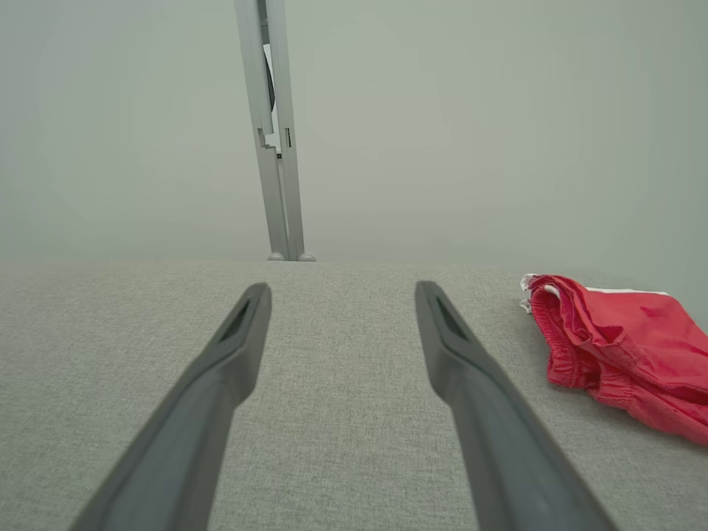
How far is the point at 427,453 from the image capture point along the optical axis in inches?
9.07

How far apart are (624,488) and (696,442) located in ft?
0.22

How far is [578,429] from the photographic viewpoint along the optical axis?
0.25 m

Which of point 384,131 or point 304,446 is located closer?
point 304,446

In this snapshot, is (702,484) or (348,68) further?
(348,68)

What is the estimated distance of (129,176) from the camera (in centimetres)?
74.0

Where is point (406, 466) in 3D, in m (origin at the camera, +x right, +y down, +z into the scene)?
(0.032, 0.122, 0.222)

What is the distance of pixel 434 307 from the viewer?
0.10 metres

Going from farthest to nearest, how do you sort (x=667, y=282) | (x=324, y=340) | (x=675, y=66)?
(x=667, y=282) → (x=675, y=66) → (x=324, y=340)

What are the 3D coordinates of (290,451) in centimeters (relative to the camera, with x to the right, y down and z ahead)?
(-4.0, 11.8, 22.8)

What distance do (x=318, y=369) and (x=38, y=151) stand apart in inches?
33.69

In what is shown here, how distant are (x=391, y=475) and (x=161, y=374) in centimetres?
19.2

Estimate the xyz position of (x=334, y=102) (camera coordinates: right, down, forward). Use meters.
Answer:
(-0.036, -0.292, 0.647)

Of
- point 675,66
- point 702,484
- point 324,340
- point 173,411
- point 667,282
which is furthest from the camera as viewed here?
point 667,282

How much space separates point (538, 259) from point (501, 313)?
455mm

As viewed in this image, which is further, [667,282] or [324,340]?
[667,282]

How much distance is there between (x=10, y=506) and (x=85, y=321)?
18.6cm

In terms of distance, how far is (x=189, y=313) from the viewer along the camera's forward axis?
35.6 cm

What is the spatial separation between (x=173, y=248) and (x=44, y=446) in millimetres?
645

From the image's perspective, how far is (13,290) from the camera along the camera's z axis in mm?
408

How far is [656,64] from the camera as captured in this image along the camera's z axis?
0.59m

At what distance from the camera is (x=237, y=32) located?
1.985 feet

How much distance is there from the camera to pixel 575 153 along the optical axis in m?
0.66
